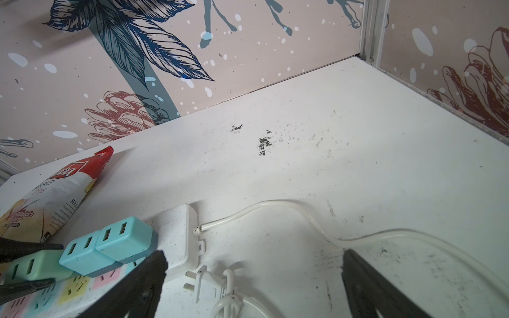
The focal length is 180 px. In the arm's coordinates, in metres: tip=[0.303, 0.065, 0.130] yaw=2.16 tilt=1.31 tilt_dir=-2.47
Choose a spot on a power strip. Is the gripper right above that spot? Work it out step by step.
Power strip: at (176, 234)
Spot straight below the gripper: (288, 306)
Error right in the image: about -0.125 m
Error up in the image: about 0.069 m
Image right, in the arm's axes = (cos(yaw), sin(yaw)) = (cos(2.16), sin(2.16)) = (-0.556, 0.831)
Image up, in the arm's axes = (-sin(yaw), cos(yaw)) = (-0.831, -0.556)
Move = error right * image right + error up * image up = -0.125 * (-0.556, 0.831) + 0.069 * (-0.831, -0.556) = (0.012, -0.142) m
New position = tip + move = (0.303, 0.065) + (0.012, -0.142) = (0.315, -0.077) m
Length of the move = sqrt(0.012^2 + (-0.142)^2) = 0.143 m
Lined up (within 0.02 m)? 0.143 >= 0.02, so no
